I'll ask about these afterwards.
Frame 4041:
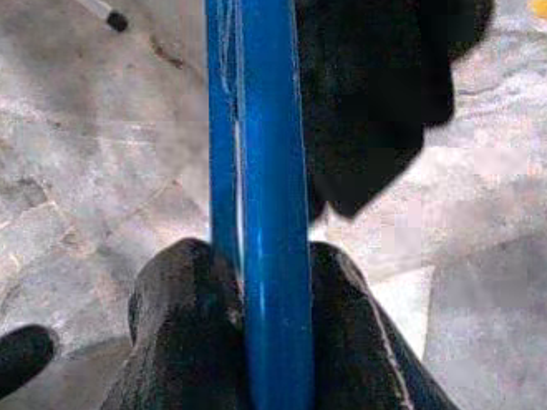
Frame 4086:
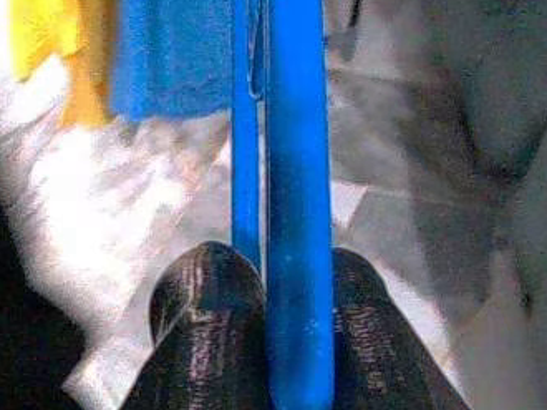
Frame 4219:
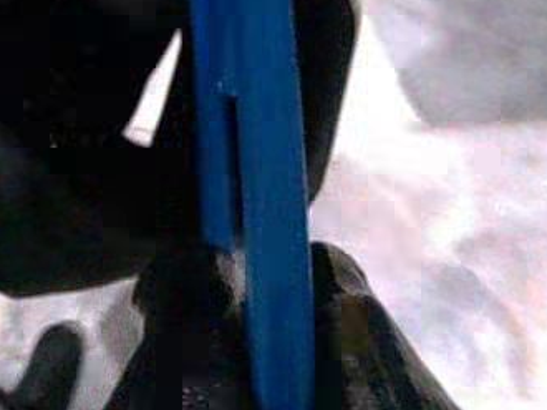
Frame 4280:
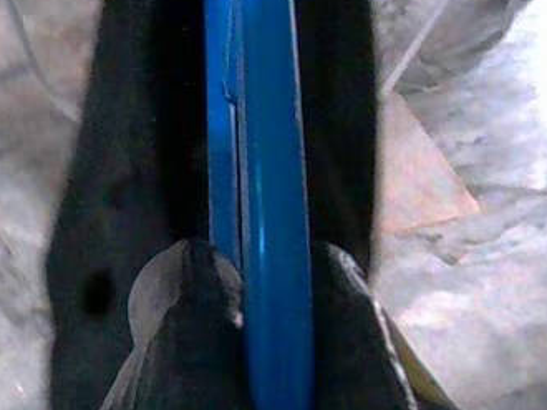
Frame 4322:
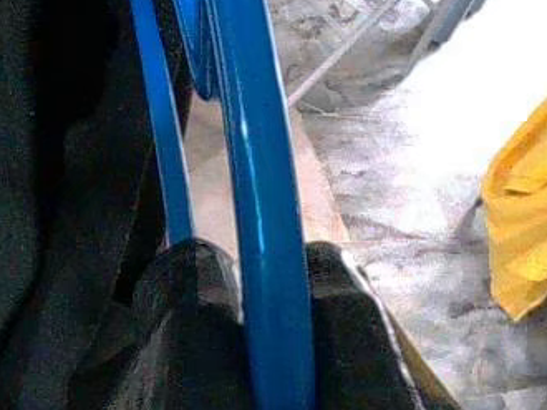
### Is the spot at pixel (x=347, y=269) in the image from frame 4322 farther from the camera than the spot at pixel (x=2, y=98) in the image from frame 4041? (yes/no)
no

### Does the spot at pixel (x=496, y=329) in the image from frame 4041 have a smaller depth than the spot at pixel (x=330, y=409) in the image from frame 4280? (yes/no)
no

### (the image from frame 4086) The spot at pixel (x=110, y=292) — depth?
89.0 cm

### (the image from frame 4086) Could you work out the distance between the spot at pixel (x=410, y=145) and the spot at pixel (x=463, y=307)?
30.9 cm

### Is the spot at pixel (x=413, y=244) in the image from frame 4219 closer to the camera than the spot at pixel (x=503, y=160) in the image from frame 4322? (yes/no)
yes

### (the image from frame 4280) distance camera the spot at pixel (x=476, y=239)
108.1 cm

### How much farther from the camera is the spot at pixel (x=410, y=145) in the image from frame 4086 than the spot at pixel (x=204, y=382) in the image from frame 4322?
107.3 cm

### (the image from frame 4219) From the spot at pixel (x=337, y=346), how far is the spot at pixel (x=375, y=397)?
0.7 cm

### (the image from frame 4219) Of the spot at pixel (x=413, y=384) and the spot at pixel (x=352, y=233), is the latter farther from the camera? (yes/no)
yes

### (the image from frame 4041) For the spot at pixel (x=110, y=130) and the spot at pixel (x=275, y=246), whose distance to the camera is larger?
the spot at pixel (x=110, y=130)

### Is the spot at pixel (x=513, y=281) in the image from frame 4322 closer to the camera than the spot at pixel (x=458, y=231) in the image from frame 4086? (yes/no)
yes

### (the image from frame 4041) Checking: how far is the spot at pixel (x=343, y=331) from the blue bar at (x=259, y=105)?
2.6 cm

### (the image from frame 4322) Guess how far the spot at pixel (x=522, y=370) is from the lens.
111.7 cm

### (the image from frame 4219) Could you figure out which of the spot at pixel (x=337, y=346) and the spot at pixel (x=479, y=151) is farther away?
the spot at pixel (x=479, y=151)

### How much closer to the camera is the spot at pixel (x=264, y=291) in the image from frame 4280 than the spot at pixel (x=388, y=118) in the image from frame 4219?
73.1 cm

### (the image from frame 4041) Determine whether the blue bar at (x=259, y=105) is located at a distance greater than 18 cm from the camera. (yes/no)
no

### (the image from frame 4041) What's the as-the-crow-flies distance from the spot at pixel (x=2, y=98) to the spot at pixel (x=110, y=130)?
18.0 cm

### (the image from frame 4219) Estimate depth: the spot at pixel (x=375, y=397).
6.2 cm

